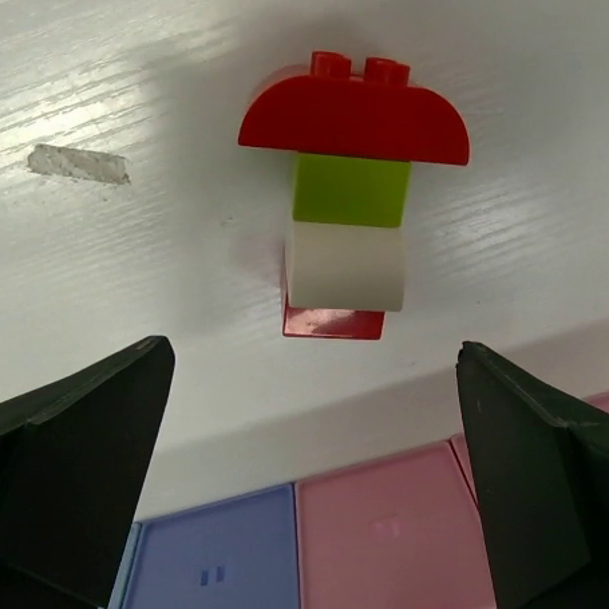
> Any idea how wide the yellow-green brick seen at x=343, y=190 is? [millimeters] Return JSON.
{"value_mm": 18}
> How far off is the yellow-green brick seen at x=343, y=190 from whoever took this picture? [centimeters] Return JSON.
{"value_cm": 14.6}
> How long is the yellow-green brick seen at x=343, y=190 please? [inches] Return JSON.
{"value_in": 1.2}
